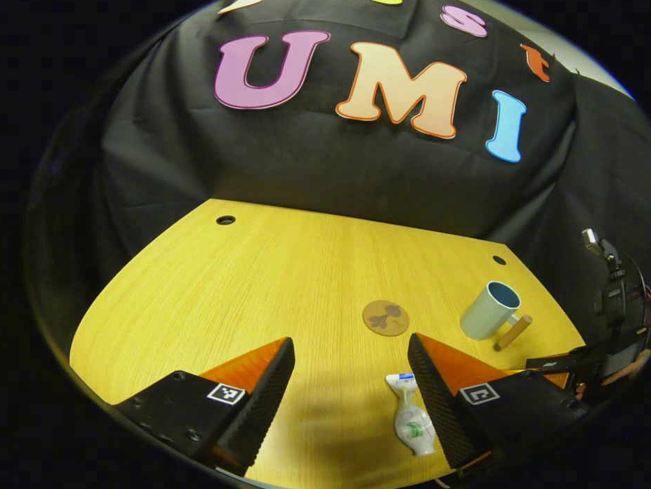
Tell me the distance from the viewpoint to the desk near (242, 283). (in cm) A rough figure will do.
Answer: 37 centimetres
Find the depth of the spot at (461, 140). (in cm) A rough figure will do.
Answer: 51 centimetres
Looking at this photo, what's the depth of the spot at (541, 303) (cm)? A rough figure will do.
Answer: 35 centimetres
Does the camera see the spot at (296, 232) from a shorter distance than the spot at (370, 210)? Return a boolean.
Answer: true
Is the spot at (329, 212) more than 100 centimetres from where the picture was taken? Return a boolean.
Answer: false
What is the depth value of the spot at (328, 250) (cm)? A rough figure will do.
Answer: 50 centimetres
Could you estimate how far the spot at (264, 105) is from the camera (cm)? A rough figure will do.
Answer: 47 centimetres
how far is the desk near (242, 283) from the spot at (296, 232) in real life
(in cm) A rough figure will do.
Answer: 23 centimetres
